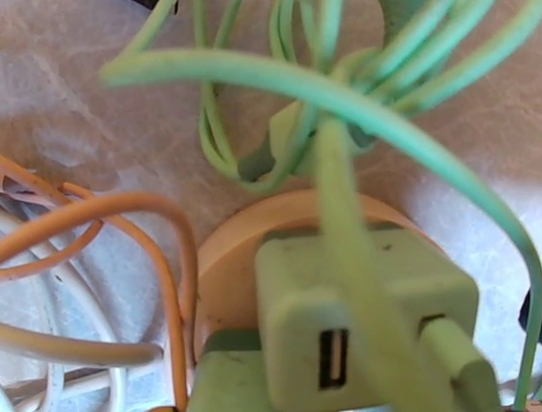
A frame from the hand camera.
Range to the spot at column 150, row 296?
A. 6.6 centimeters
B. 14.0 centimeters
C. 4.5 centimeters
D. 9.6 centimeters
B
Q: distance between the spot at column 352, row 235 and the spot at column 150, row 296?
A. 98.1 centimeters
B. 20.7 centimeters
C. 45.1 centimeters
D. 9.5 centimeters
D
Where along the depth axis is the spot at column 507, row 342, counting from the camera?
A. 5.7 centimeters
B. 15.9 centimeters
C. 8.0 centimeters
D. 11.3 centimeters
B
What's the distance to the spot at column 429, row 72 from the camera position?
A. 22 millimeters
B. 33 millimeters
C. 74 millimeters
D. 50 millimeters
C
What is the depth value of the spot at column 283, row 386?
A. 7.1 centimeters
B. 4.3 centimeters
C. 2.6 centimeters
A
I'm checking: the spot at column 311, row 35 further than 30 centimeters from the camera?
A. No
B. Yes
A
